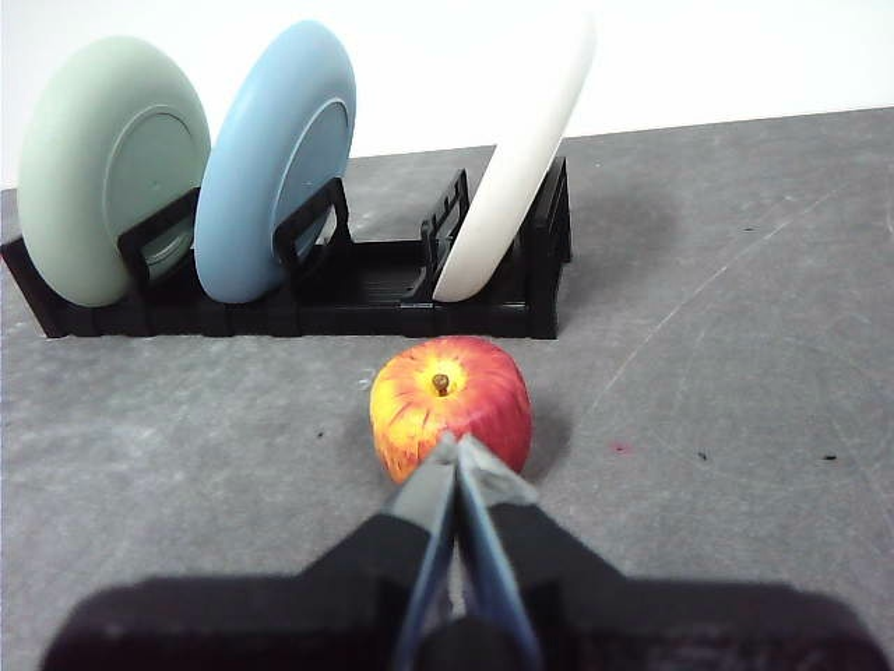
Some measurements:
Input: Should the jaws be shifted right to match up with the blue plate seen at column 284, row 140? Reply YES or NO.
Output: NO.
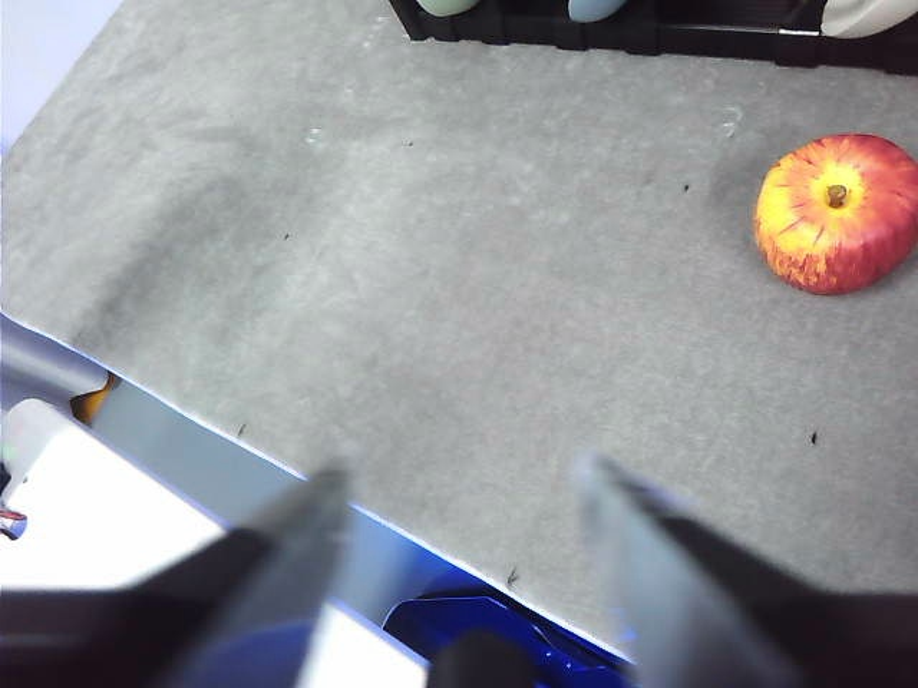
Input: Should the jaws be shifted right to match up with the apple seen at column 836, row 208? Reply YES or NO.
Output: YES.
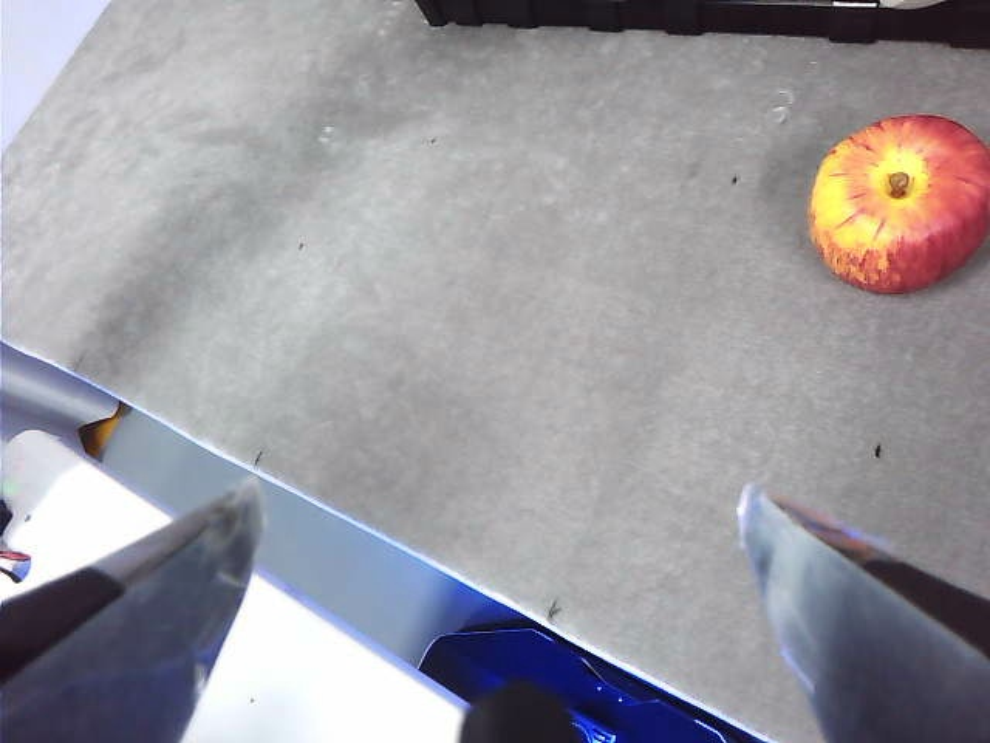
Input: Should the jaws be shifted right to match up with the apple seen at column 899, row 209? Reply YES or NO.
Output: YES.
